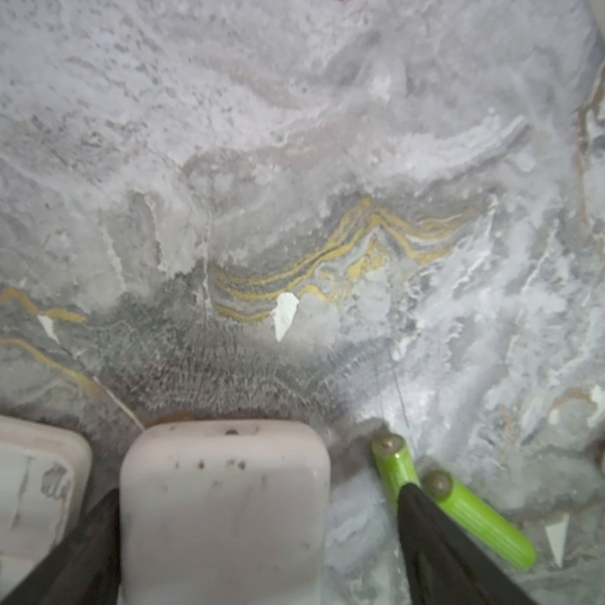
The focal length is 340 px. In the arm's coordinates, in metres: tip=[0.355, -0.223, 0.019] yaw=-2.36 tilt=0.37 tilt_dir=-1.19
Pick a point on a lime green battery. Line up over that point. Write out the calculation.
Lime green battery: at (459, 502)
Where the gripper would land: (254, 486)
Gap right in the image ≈ 0.062 m
Gap up in the image ≈ -0.005 m
Image right, in the arm's axes = (cos(yaw), sin(yaw)) = (cos(-2.36), sin(-2.36)) = (-0.710, -0.704)
Image up, in the arm's axes = (-sin(yaw), cos(yaw)) = (0.704, -0.710)
Move = gap right × image right + gap up × image up = 0.062 × (-0.710, -0.704) + (-0.005) × (0.704, -0.710) = (-0.048, -0.040) m
Target = tip + move = (0.355, -0.223) + (-0.048, -0.040) = (0.307, -0.263) m
Length of the move = √((-0.048)² + (-0.040)²) = 0.062 m
Already lined up (within 0.02 m)? 0.062 ≥ 0.02, so no
